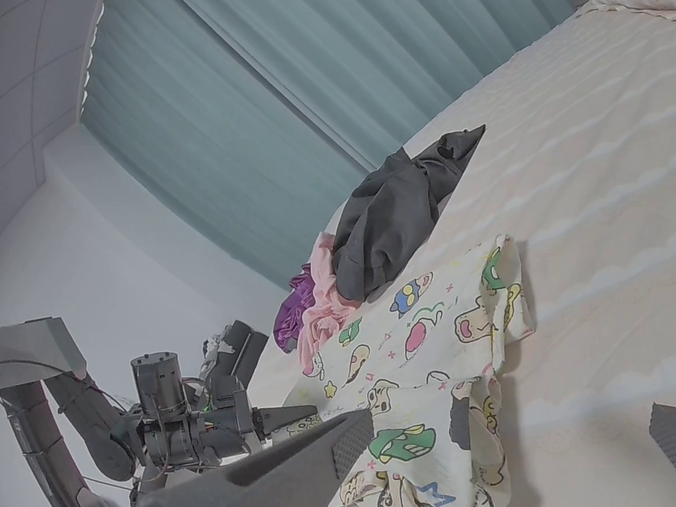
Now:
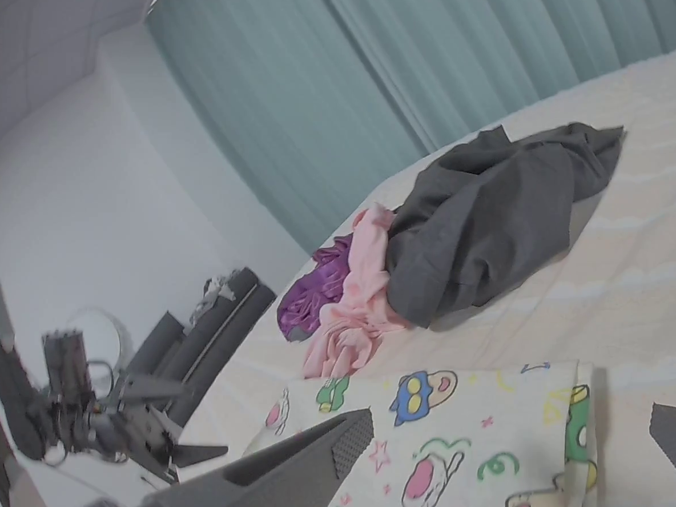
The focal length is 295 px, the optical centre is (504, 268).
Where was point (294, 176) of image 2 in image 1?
[256, 224]
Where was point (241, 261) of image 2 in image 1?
[230, 316]
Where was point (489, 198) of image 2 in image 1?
[378, 212]
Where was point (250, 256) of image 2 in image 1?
[237, 309]
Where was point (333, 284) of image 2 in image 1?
[307, 298]
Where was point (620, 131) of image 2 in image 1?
[482, 129]
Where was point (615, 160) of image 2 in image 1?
[470, 157]
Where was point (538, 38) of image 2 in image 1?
[438, 47]
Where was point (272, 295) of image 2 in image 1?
[266, 339]
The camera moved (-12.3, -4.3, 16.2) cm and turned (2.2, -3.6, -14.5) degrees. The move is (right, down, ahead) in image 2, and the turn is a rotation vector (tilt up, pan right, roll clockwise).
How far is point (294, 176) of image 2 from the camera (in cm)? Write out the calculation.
In image 1: (256, 224)
Lens distortion: too large to triangulate
Depth ≈ 179.2 cm
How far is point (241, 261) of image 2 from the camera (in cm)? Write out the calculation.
In image 1: (230, 316)
Lens distortion: too large to triangulate
Depth ≈ 174.3 cm
